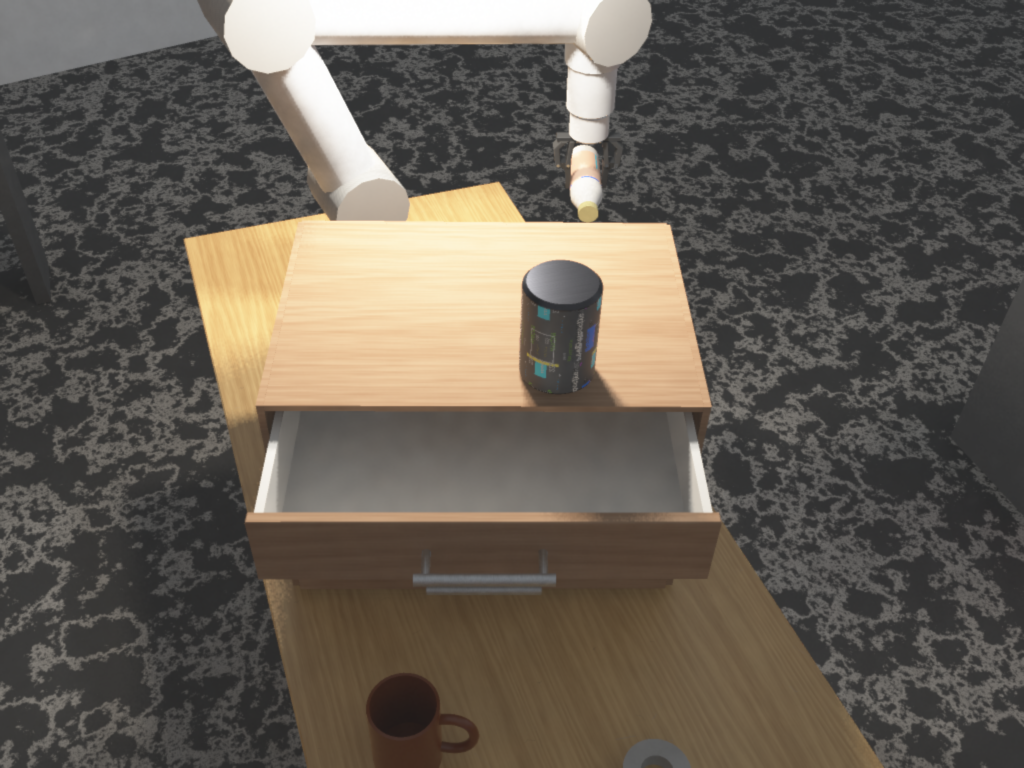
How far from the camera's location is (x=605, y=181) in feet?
5.143

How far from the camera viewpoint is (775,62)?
11.712 feet

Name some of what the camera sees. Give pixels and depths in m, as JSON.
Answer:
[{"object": "can", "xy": [559, 326], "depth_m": 0.909}]

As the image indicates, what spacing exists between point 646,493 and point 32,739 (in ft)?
4.115

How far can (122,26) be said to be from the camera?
342.3cm

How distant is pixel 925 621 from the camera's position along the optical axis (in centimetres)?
190.1

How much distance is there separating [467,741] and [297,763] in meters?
0.817

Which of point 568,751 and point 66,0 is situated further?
point 66,0

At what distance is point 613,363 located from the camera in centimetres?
100.6

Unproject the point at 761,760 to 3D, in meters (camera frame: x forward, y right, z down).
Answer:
(1.008, 0.247, 0.372)

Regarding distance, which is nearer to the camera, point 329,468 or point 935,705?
point 329,468

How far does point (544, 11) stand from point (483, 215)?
1.453 feet

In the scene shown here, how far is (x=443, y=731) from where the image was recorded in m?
1.022

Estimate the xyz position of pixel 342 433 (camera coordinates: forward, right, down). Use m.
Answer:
(1.051, -0.175, 0.051)

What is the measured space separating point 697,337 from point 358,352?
1.592 meters

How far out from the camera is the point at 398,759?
0.941m

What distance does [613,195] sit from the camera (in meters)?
2.929

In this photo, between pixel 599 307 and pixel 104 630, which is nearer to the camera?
pixel 599 307
